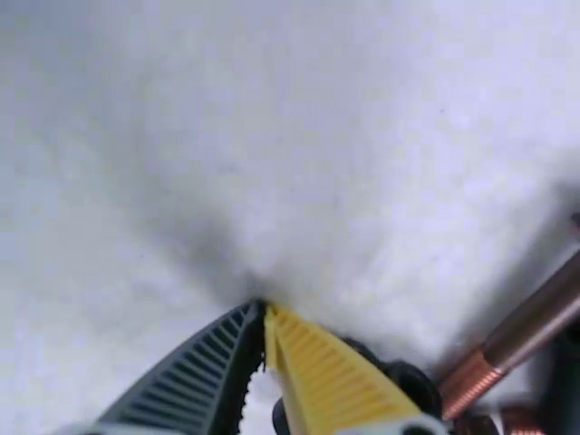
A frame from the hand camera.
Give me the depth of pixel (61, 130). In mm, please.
102
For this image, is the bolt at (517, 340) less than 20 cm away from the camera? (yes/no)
yes
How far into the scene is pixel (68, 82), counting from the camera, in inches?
4
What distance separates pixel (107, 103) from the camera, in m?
0.10
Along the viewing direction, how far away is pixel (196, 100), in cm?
9
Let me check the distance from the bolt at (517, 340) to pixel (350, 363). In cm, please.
4
